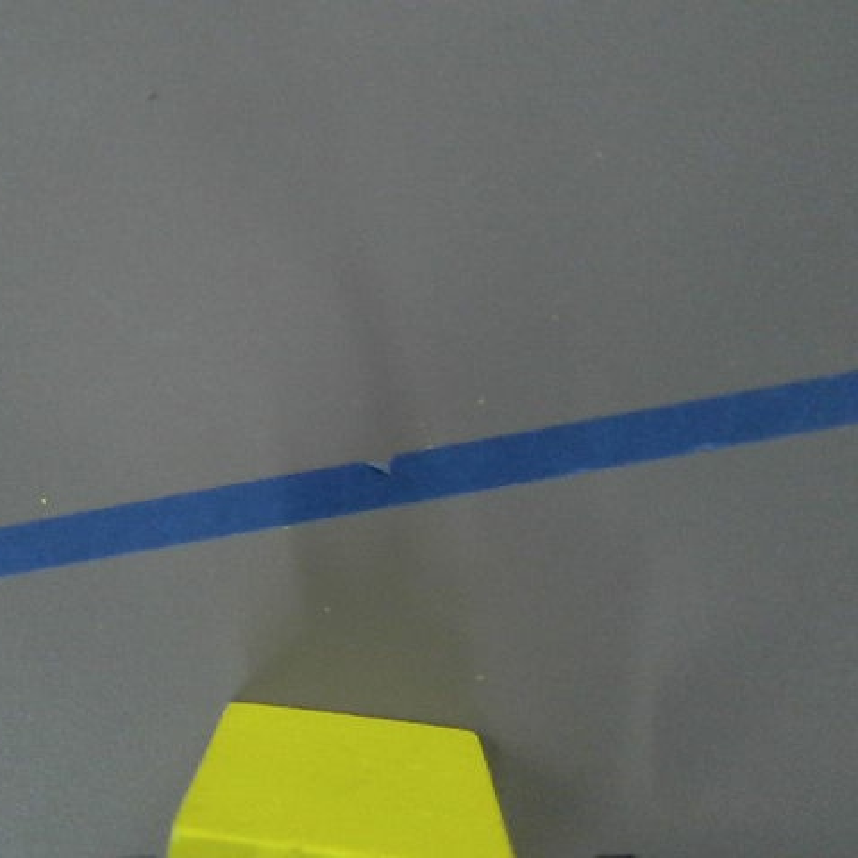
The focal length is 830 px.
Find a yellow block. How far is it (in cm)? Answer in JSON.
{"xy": [294, 782], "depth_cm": 13.8}
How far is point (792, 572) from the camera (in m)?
0.159
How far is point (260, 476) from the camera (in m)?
0.164
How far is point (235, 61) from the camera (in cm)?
15.8
